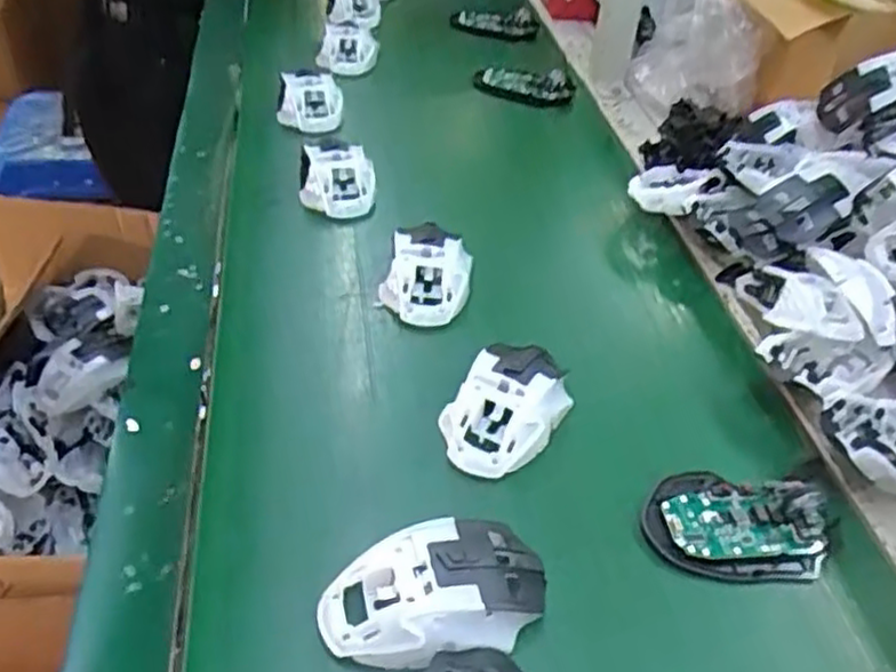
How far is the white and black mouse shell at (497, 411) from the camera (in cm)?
52.2
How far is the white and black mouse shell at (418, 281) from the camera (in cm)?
62.7
